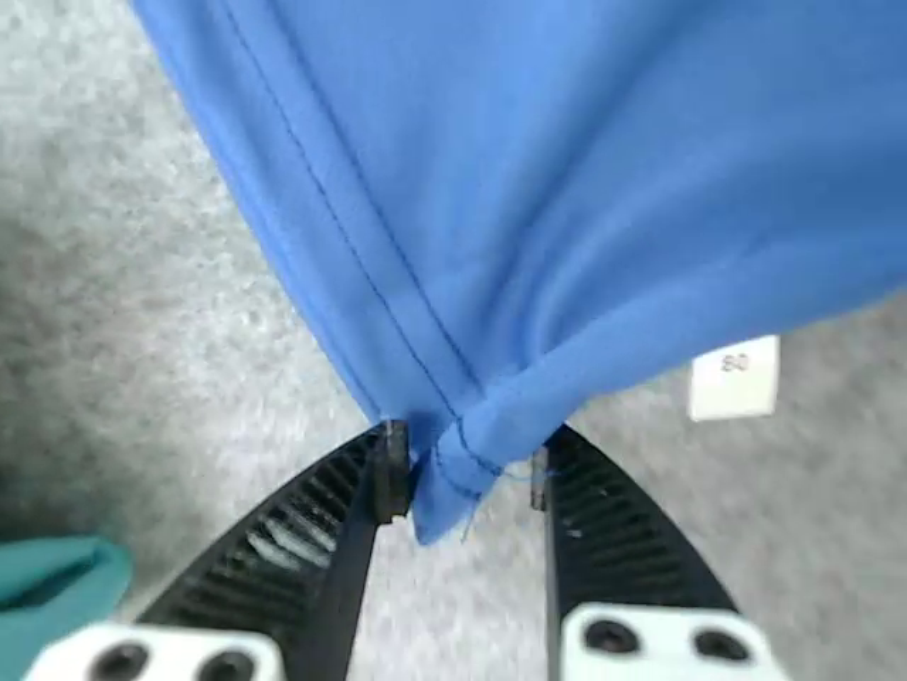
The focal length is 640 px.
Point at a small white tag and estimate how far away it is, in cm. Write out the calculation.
Location: (736, 375)
Edge pixels: (690, 378), (778, 378)
Span in pixels = 778 − 690 = 88 px
Physical span ≈ 1.8 cm
Depth = focal length × physical span ÷ span in pixels = 640 × 1.8 ÷ 88 = 13.1 cm
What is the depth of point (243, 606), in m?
0.08
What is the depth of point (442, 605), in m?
0.15
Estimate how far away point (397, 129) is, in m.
0.11
